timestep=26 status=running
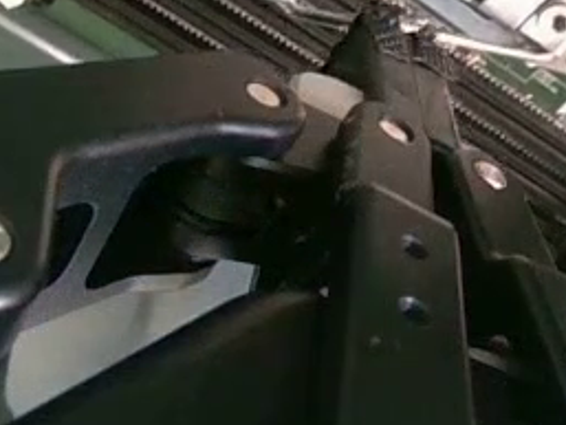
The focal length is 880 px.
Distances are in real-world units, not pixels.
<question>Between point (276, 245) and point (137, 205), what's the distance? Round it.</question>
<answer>Around 2 cm, point to point.</answer>
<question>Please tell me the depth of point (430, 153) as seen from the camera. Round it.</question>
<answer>12 cm, roughly.</answer>
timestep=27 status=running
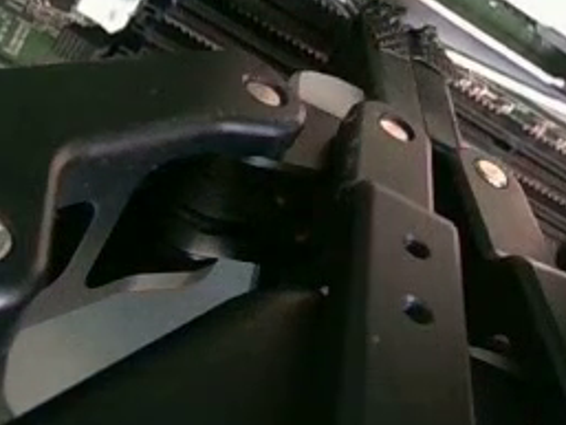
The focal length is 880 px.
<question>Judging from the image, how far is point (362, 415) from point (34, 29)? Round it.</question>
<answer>Looks like 12 cm.</answer>
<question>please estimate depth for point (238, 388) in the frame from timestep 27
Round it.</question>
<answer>It's about 8 cm away.</answer>
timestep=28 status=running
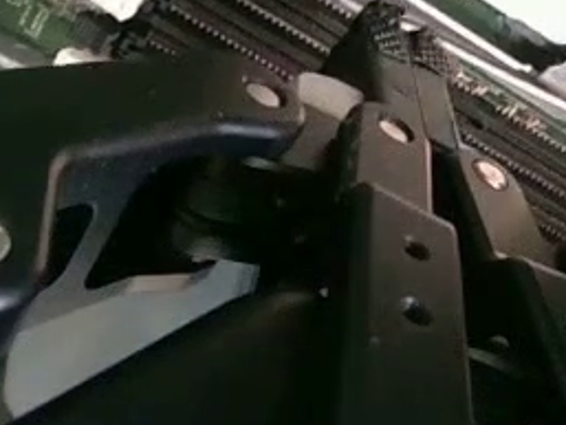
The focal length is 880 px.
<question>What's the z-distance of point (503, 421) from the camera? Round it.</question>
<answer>Maybe 9 cm.</answer>
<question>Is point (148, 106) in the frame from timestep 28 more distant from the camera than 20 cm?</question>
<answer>No.</answer>
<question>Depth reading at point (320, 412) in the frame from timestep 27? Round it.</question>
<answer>Roughly 7 cm from the viewpoint.</answer>
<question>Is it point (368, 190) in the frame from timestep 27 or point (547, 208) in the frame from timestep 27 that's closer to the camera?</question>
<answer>Point (368, 190) in the frame from timestep 27, it seems.</answer>
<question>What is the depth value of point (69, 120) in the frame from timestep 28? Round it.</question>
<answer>Estimated at 9 cm.</answer>
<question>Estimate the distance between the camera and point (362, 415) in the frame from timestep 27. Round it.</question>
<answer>The camera is 7 cm from point (362, 415) in the frame from timestep 27.</answer>
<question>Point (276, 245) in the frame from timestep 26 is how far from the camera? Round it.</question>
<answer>I'd say 11 cm.</answer>
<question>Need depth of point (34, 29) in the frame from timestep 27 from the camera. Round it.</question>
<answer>17 cm or so.</answer>
